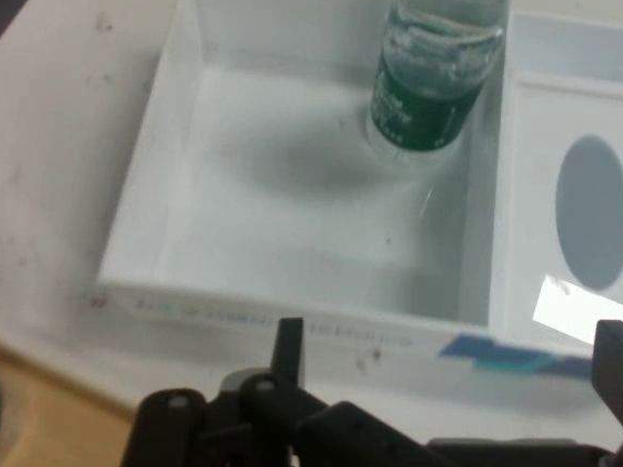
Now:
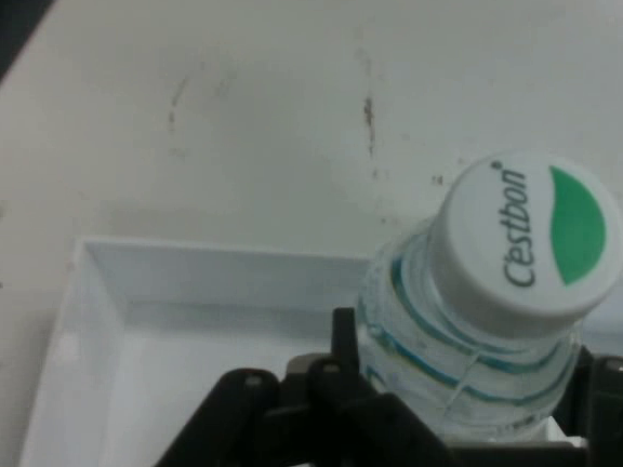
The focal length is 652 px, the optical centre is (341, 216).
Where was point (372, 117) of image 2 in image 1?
out of view
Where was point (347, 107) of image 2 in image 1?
out of view
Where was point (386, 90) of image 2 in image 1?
out of view
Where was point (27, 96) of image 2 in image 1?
out of view
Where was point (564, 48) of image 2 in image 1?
out of view
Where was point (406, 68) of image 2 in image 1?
out of view
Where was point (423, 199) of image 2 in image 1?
out of view
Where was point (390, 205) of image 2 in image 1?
out of view
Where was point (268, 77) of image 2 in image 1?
out of view
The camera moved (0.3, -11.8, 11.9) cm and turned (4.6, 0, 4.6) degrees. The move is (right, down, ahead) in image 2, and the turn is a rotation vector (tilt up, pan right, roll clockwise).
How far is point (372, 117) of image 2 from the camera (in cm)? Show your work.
In image 1: out of view, so can't triangulate
Estimated depth: about 39.4 cm
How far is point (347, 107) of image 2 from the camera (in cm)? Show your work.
In image 1: out of view, so can't triangulate
Estimated depth: about 39.6 cm
